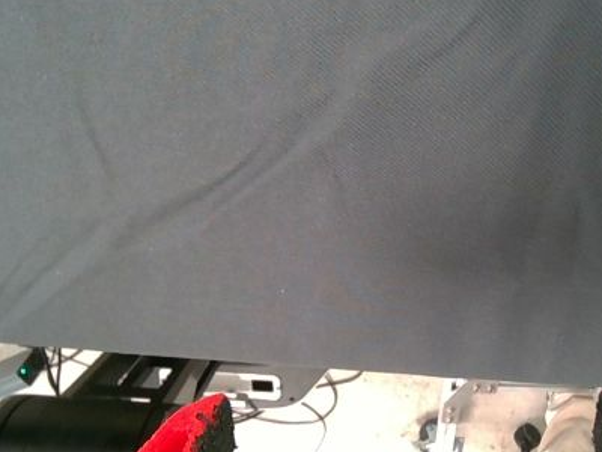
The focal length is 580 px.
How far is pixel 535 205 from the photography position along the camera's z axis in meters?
0.185

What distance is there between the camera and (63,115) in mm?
195

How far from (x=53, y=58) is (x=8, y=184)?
0.166ft

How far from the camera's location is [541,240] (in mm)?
191

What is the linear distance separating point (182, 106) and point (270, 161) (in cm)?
3.1

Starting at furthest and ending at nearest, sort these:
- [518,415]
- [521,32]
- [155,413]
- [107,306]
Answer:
[518,415]
[155,413]
[107,306]
[521,32]

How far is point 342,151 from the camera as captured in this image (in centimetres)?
18.7

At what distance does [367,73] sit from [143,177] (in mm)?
82

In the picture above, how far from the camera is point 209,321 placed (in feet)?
0.751

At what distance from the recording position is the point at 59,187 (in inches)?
8.19

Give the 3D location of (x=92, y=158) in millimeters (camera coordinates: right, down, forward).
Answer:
(-68, -22, 201)

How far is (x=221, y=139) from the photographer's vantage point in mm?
191

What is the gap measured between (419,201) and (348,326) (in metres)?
0.059

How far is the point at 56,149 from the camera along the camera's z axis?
201mm

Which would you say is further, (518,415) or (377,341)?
(518,415)

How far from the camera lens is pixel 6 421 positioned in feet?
1.734

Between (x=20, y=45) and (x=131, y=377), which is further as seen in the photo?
(x=131, y=377)

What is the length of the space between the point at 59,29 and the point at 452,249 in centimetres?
14.0

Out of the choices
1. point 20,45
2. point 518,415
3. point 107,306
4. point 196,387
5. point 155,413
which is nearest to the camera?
point 20,45

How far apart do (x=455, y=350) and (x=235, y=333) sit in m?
0.086

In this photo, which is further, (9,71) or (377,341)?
(377,341)

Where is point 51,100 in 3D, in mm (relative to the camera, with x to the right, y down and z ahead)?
(-77, -39, 193)

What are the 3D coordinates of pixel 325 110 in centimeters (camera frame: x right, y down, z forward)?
(0.8, -3.5, 18.2)
